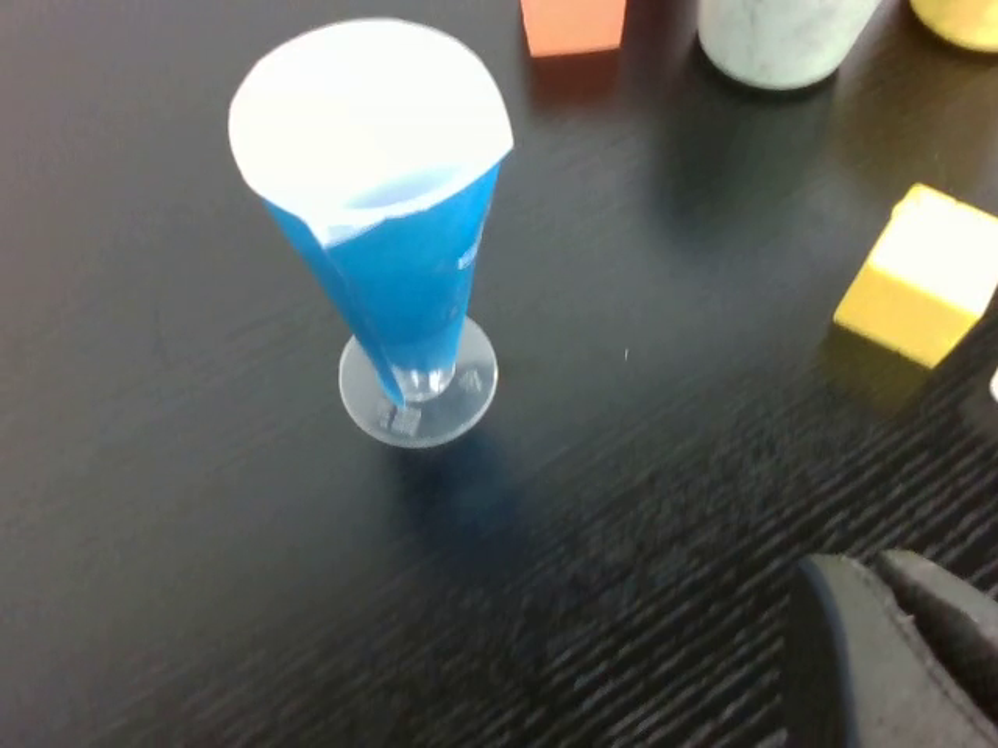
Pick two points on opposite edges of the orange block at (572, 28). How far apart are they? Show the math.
Real size ≈ 3.9 cm
Endpoints: (526, 28), (622, 28)
Size in pixels = 622 - 526 = 96 px
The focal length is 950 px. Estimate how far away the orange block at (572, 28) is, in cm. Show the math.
Depth = focal length × real size / size in pixels = 950 × 3.9 / 96 = 38.6 cm
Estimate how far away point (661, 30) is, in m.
0.396
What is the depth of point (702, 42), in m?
0.387
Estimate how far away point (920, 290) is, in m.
0.296
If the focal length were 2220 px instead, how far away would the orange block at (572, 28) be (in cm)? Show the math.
Depth = focal length × real size / size in pixels = 2220 × 3.9 / 96 = 90.2 cm
